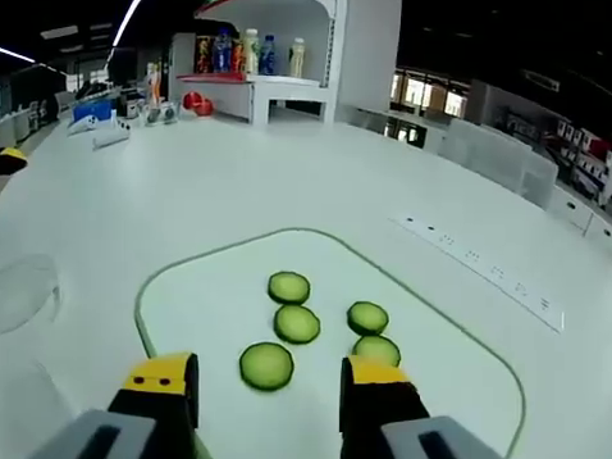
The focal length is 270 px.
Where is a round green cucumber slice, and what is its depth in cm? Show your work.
Position in the image: (288, 287)
Opposite edges: (268, 287), (309, 287)
Size in the image = 309 - 268 = 41 px
Physical size ≈ 3.2 cm
Distance = focal length · physical size / size in the image = 270 · 3.2 / 41 = 21.1 cm
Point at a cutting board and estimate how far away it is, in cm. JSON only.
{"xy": [272, 445], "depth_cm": 10.5}
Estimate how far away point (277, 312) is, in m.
0.183
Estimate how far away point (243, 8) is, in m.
0.885
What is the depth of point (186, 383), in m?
0.079
